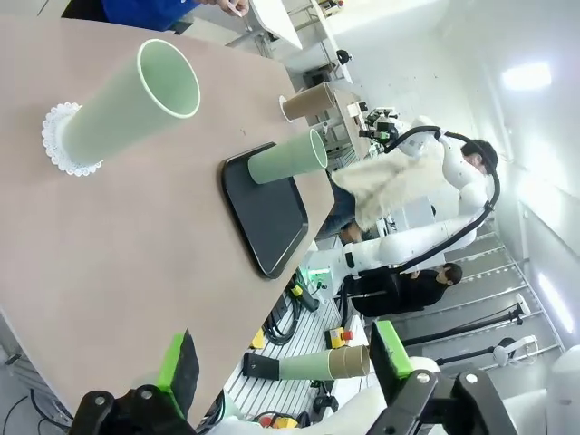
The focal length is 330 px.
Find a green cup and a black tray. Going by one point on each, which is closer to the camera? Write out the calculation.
Green cup: at (301, 154), depth ≈ 65.7 cm
Black tray: at (268, 212), depth ≈ 77.3 cm
Comparison: 65.7 < 77.3
Answer: green cup
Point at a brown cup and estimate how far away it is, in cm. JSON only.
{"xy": [317, 99], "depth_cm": 98.8}
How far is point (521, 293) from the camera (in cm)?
336.4
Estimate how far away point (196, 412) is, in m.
0.384
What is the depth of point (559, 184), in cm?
253.9
